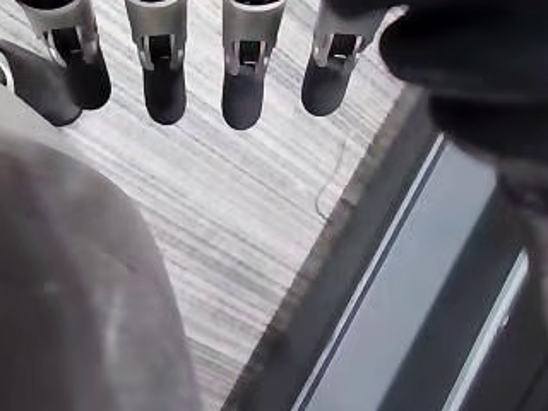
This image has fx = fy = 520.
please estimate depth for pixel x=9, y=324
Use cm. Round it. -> 8 centimetres
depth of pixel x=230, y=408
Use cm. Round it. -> 68 centimetres
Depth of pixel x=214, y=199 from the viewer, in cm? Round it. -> 64 centimetres
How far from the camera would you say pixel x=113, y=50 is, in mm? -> 569 millimetres
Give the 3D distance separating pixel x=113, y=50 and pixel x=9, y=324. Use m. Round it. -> 0.54 metres
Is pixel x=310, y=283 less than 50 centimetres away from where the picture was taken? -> no
